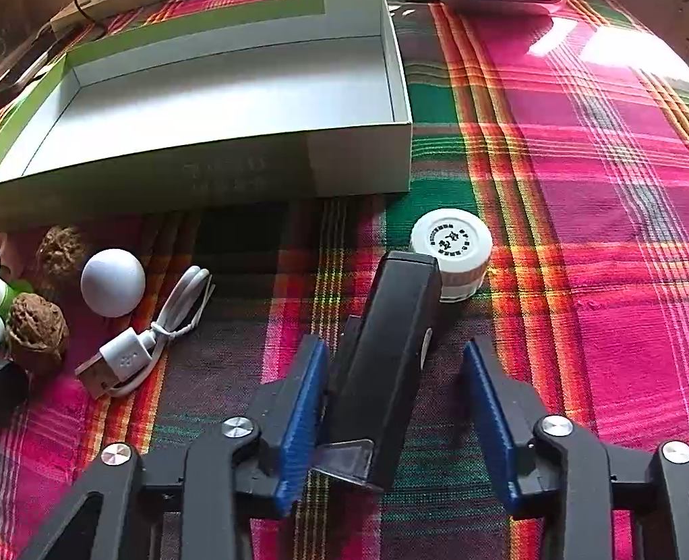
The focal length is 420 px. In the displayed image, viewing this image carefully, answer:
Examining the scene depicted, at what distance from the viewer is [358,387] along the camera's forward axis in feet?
0.332

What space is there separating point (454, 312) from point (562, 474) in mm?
77

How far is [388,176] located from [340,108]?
0.215 ft

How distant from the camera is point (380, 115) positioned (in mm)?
192

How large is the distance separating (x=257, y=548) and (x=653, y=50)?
0.410 metres

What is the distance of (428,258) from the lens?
11.8 centimetres

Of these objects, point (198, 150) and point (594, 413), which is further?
point (198, 150)

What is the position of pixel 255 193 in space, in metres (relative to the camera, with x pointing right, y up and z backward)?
(-0.036, 0.034, -0.162)

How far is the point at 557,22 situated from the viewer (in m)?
0.258

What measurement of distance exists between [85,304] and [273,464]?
12.4cm

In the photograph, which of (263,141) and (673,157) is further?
(673,157)

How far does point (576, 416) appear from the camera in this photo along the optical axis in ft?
0.362

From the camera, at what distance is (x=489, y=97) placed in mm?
198

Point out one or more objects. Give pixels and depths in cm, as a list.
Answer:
- small white jar (452, 250): 12.5 cm

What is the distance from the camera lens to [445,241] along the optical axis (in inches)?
5.04

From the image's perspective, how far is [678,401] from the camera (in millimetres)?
105

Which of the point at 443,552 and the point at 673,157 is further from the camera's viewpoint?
the point at 673,157

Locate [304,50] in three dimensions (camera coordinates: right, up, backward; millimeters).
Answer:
(-29, 144, -234)
